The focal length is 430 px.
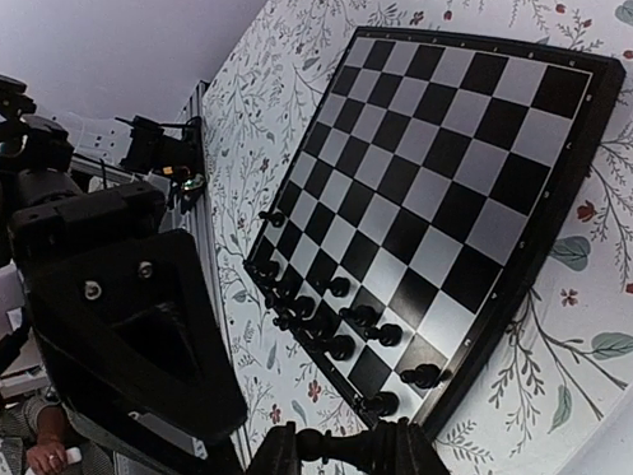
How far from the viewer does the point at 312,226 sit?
384 millimetres

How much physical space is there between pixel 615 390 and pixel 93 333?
23.3 centimetres

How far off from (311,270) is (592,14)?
29.8cm

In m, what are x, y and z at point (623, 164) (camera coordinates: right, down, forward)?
(0.171, -0.039, 0.198)

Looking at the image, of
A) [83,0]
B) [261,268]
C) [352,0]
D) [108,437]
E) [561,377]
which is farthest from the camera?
[83,0]

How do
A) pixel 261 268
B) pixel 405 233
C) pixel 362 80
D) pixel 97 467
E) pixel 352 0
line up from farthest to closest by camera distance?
pixel 97 467
pixel 352 0
pixel 261 268
pixel 362 80
pixel 405 233

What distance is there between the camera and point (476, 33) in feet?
0.992

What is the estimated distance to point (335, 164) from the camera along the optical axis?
37.9 centimetres

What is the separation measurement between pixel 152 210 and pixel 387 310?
0.594 ft

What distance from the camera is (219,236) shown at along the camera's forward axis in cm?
57.1

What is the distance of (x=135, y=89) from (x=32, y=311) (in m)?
0.813

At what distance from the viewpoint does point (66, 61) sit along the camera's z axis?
0.712 m

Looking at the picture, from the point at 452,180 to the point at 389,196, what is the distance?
5.6cm

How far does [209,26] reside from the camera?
2.464 feet

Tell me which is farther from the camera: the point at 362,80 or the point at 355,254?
the point at 362,80

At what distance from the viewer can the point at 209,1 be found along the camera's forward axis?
710 millimetres

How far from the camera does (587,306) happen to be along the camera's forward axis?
0.200 metres

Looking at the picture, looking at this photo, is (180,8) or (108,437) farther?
(180,8)

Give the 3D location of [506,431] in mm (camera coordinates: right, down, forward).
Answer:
(108, 114, 219)

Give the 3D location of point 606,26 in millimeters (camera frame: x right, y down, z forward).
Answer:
(187, -136, 214)

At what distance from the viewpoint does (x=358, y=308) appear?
0.312 meters

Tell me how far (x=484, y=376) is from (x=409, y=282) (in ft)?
0.263

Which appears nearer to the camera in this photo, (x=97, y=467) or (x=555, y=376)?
(x=555, y=376)
